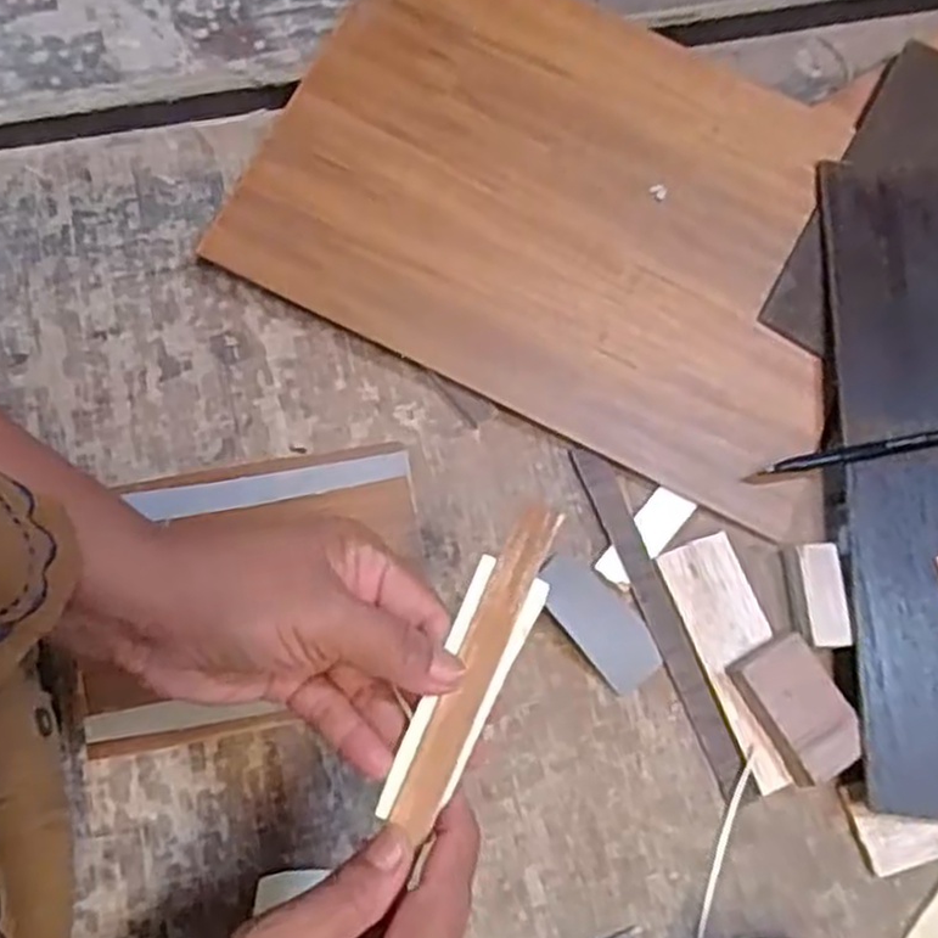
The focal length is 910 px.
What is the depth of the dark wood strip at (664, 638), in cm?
46.9
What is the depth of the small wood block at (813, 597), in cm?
46.7
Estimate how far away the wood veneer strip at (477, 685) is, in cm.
32.5
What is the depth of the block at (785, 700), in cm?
44.4
